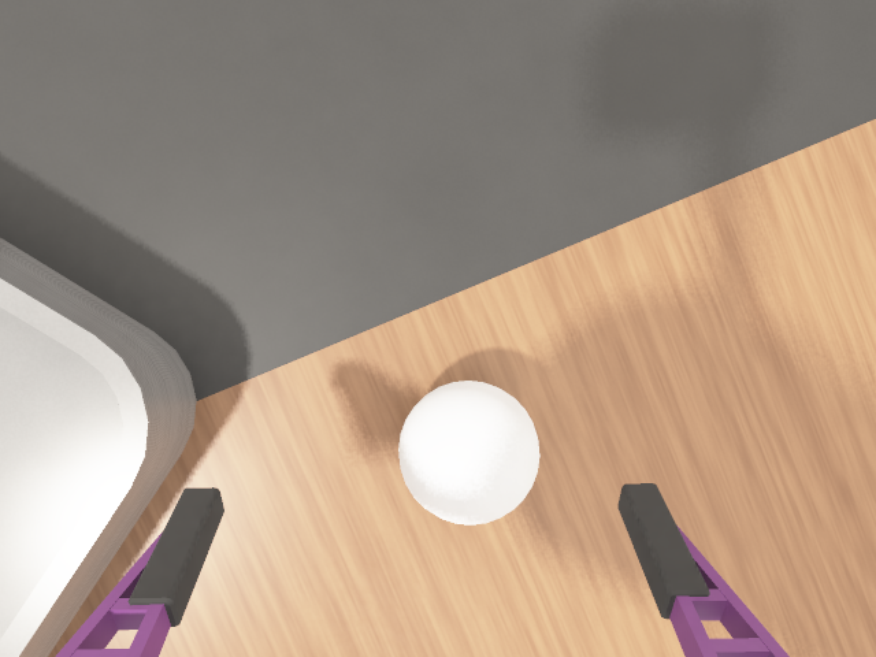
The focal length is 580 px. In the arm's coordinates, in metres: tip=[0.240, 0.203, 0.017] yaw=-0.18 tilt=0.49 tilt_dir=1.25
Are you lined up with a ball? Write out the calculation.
Ball: at (468, 452)
Spot straight below the gripper: (413, 462)
Offset right in the picture ≈ 0.014 m
Offset up in the picture ≈ 0.003 m
Picture right, in the arm's axes = (cos(yaw), sin(yaw)) = (cos(-0.18), sin(-0.18)) = (0.984, -0.179)
Picture up, in the arm's axes = (-sin(yaw), cos(yaw)) = (0.179, 0.984)
Move = offset right × picture right + offset up × picture up = 0.014 × (0.984, -0.179) + 0.003 × (0.179, 0.984) = (0.014, 0.000) m
New position = tip + move = (0.240, 0.203) + (0.014, 0.000) = (0.254, 0.203) m
Distance to move = √(0.014² + 0.000²) = 0.014 m
Lined up (within 0.02 m)? 0.014 < 0.02, so yes
